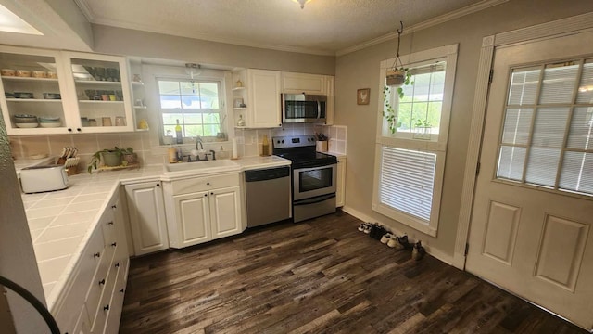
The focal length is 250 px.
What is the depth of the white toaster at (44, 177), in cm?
194.1
